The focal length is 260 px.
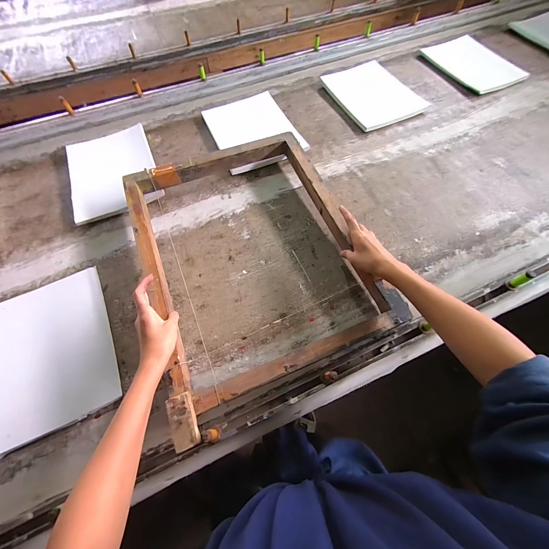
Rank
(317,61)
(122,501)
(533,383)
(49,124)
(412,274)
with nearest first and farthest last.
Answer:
(533,383)
(122,501)
(412,274)
(49,124)
(317,61)

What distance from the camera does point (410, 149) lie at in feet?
2.173

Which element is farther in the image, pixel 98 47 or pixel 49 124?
pixel 98 47

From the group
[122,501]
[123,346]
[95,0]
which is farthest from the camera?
[95,0]

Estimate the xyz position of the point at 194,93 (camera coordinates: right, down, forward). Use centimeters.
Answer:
(-24.3, -54.6, 78.3)

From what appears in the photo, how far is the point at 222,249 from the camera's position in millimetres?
551

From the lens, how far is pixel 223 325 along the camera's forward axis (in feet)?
1.578

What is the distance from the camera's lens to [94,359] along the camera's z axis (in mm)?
433

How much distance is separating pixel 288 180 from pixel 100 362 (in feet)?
1.761

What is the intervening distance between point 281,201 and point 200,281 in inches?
10.34

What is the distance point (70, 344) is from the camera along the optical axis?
1.435ft

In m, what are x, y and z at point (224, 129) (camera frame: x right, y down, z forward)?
(-0.137, -0.399, 0.712)

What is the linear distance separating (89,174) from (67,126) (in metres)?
0.230

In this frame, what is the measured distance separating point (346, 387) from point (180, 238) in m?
0.441

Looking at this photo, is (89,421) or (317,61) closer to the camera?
(89,421)

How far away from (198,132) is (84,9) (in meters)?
1.181

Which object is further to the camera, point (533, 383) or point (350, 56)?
point (350, 56)

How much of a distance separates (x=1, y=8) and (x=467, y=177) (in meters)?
2.098

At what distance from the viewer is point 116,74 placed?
3.125 ft

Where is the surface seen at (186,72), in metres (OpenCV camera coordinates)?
(-0.346, -0.796, 1.021)

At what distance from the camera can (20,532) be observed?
33.6cm

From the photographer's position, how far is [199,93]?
0.785 m

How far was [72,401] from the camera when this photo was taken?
1.340 ft
